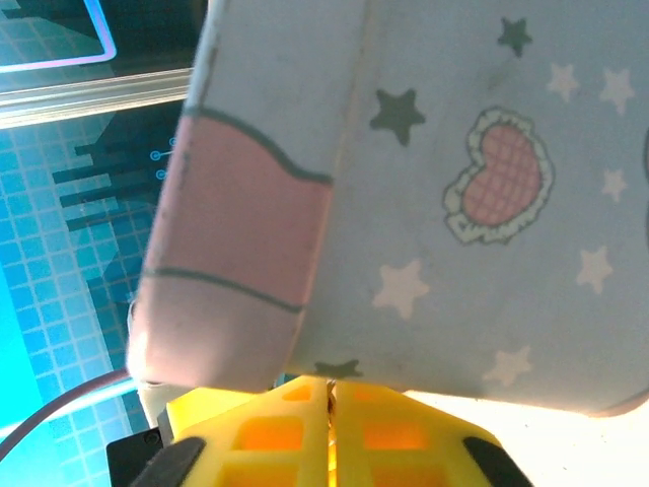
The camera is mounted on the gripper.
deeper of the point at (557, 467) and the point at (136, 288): point at (136, 288)
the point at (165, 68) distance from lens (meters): 0.706
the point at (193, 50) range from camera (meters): 0.679
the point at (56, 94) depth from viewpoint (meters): 0.656
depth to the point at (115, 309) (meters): 0.677
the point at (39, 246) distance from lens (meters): 0.653
